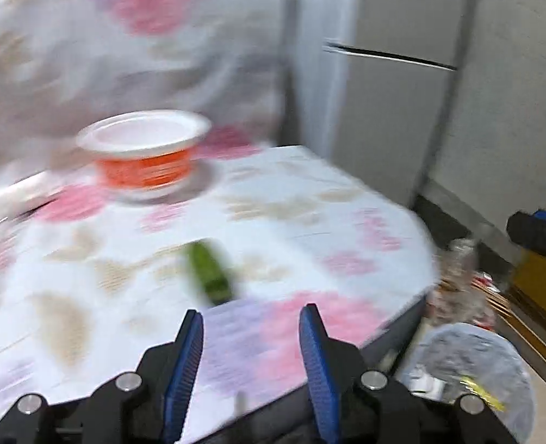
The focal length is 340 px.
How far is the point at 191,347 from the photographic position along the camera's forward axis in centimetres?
9.5

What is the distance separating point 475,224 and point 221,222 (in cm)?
97.2

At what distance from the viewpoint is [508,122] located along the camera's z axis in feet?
2.573

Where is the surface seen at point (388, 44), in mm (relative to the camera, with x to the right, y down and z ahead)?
(233, -355, 576)

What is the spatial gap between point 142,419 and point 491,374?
63.8cm

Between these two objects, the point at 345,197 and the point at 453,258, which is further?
the point at 453,258

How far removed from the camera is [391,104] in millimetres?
689

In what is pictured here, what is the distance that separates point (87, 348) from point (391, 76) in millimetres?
704

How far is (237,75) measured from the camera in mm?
460

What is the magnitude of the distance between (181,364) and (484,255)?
1.160 meters

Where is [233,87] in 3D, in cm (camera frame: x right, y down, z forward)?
(-5.6, -20.0, 46.7)

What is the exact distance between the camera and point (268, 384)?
7.95 inches

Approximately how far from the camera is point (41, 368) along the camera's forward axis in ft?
0.566

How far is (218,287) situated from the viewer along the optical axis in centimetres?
24.9

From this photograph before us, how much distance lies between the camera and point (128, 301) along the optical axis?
0.239 meters

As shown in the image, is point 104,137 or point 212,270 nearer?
point 212,270

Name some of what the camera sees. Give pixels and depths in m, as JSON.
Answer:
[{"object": "lined trash bin", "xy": [469, 377], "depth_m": 0.498}, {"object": "floral-covered seat", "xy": [306, 209], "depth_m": 0.371}, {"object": "orange-and-white bowl", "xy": [146, 152], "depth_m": 0.314}]

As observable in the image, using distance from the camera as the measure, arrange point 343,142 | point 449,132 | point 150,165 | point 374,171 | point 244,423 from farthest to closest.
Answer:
point 449,132, point 374,171, point 343,142, point 150,165, point 244,423
